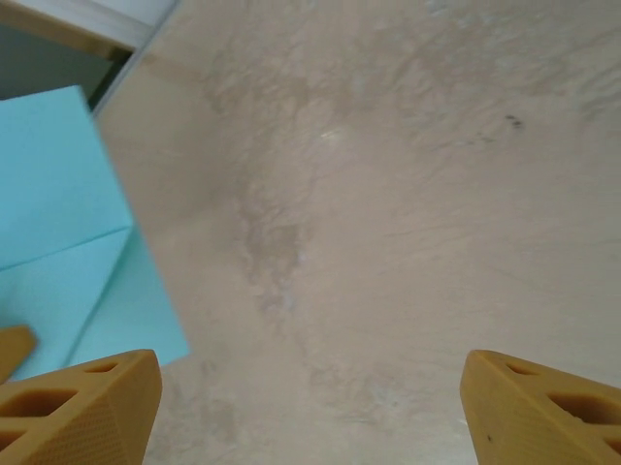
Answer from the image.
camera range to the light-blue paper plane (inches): 10
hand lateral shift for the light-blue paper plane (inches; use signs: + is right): -6
